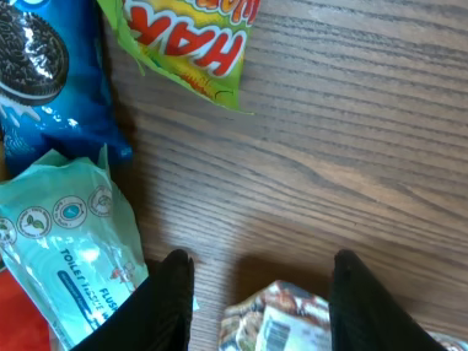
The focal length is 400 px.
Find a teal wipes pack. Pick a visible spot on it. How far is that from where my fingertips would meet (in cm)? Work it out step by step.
Where the fingertips would meet: at (253, 272), depth ≈ 9.5 cm
Teal wipes pack: at (57, 216), depth ≈ 17.4 cm
Forward = object depth - fingertip depth = 17.4 - 9.5 = 7.9 cm
Right of the fingertips ≈ -8.7 cm
Down from the fingertips ≈ 0.4 cm
Straight-line distance = √(forward² + right² + down²) = √(7.9² + (-8.7)² + 0.4²) = 11.8 cm
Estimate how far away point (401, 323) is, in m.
0.06
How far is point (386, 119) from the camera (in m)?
0.22
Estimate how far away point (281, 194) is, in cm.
23.2
